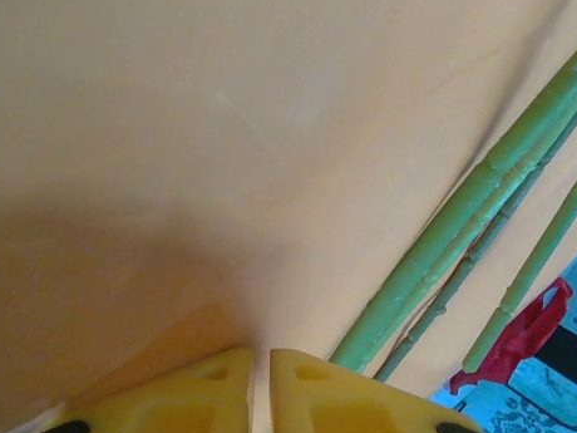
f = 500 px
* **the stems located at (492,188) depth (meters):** 0.13
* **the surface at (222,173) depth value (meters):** 0.06
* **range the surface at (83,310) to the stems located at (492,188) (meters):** 0.10
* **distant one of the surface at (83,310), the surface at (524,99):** surface at (524,99)
